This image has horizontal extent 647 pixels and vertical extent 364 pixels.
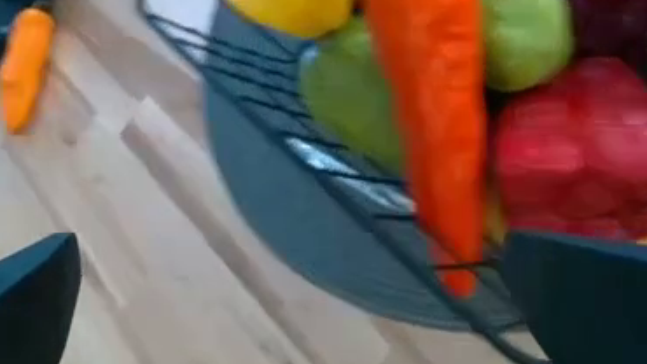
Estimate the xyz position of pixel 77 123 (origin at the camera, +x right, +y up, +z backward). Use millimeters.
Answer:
(-222, 53, -486)

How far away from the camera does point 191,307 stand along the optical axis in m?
0.388

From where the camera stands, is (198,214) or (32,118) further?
(32,118)

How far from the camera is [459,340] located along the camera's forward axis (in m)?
0.314

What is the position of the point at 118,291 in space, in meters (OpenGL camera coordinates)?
(-0.157, -0.084, -0.420)

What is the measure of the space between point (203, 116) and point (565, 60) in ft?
0.885

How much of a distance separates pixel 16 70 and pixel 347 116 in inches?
15.72

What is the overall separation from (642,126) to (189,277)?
0.290 metres

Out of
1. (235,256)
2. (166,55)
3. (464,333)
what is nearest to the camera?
(464,333)

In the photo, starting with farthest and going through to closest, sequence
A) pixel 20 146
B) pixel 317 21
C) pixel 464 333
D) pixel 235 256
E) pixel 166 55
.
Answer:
pixel 20 146, pixel 166 55, pixel 235 256, pixel 464 333, pixel 317 21

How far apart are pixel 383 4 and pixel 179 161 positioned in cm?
26.7

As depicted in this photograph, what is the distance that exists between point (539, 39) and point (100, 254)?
14.04 inches

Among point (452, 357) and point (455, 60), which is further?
point (452, 357)

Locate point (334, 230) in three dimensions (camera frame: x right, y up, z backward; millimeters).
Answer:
(6, -29, -357)

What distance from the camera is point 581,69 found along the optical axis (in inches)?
9.05

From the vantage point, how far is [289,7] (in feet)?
0.780

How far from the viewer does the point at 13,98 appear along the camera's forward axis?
1.645 feet

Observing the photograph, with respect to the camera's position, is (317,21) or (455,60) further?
(317,21)

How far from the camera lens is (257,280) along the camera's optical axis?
1.217 ft

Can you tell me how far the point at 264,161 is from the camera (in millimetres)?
389

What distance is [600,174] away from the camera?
0.659ft

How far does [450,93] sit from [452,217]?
50mm

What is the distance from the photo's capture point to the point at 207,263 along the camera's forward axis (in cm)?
39.1
